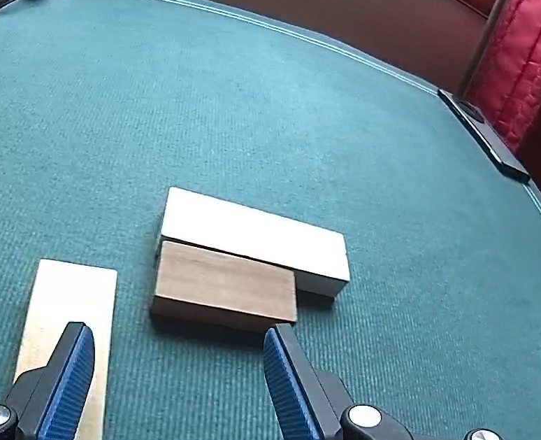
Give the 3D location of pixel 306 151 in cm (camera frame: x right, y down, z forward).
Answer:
(2.5, -4.6, 29.2)

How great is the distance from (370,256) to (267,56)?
23.3 cm

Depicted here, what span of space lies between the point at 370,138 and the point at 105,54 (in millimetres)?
221

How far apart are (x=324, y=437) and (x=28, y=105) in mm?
236

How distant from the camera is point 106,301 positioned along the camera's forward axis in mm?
142

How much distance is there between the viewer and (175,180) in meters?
0.222

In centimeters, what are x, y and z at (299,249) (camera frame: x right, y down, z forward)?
(1.4, 1.4, 20.0)

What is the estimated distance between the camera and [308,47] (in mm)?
450

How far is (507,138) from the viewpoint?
22.48 inches

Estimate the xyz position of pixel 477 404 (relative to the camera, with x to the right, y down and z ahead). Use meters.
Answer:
(0.119, 0.098, 0.202)

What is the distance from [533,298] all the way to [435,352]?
6.15 inches

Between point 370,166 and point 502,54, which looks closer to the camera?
point 370,166

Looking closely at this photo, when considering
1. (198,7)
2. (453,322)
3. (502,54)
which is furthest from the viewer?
(502,54)

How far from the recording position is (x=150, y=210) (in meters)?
0.200

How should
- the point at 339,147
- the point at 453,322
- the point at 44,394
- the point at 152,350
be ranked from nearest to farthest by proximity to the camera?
the point at 44,394, the point at 152,350, the point at 453,322, the point at 339,147

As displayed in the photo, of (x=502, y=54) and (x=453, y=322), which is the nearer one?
(x=453, y=322)

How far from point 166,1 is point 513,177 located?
45.1 cm

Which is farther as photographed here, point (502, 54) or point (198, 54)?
point (502, 54)

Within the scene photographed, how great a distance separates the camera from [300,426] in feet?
0.276

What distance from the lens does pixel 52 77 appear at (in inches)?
9.64

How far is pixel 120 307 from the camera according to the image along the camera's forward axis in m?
0.160

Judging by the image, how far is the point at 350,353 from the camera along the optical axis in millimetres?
192

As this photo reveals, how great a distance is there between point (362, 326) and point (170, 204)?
0.110 meters
